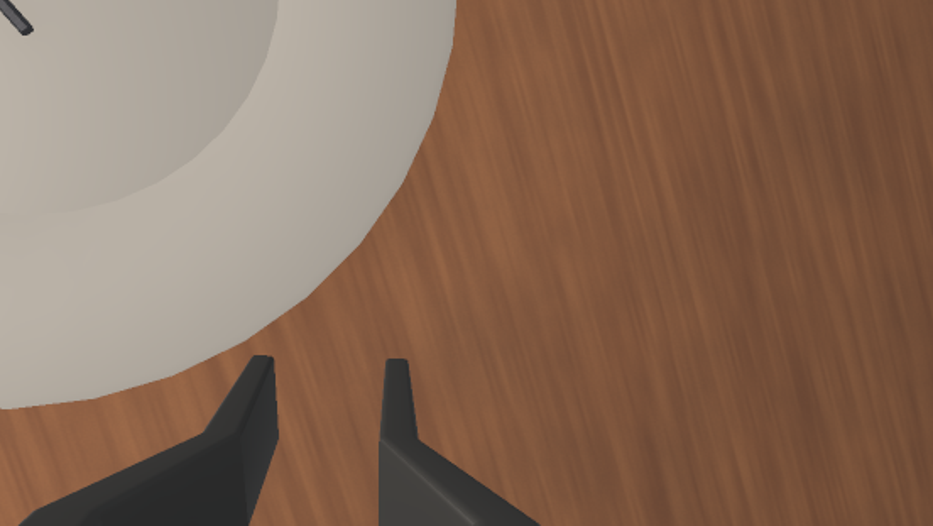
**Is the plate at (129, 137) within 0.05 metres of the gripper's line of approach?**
no

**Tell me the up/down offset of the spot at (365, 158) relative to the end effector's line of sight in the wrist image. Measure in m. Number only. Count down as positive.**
-0.040

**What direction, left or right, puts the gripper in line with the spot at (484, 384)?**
right

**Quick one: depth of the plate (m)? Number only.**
0.172

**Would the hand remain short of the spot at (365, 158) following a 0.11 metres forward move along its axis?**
no

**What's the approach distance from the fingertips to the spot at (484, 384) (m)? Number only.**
0.065

